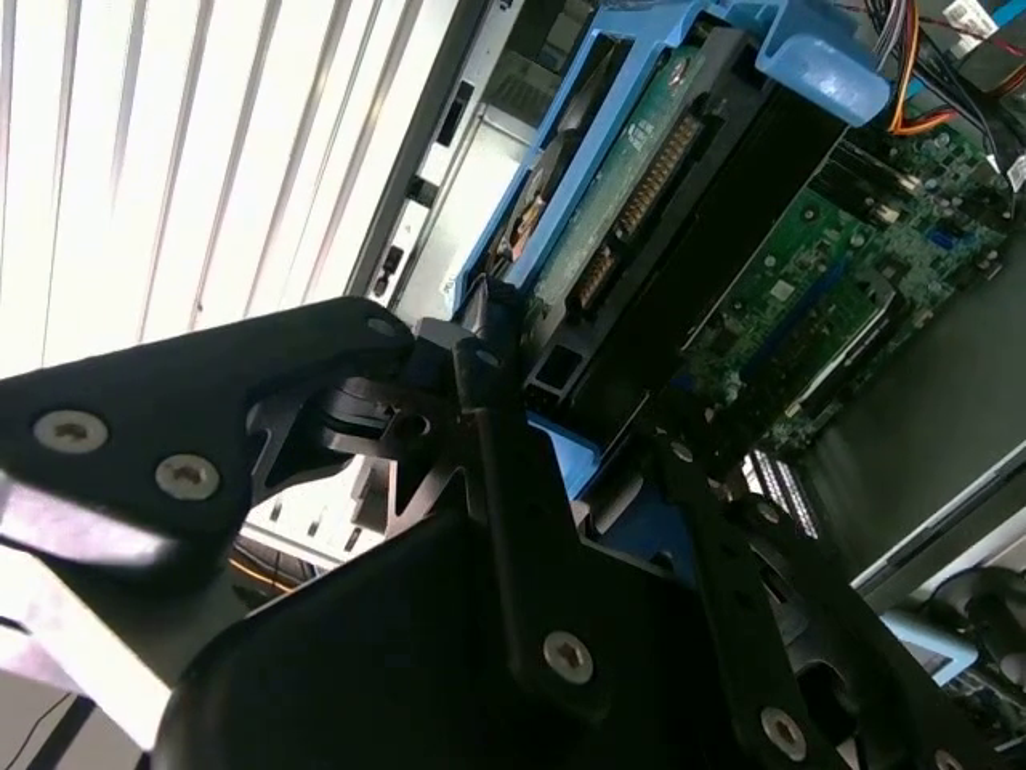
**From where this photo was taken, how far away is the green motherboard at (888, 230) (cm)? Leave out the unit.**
41.2

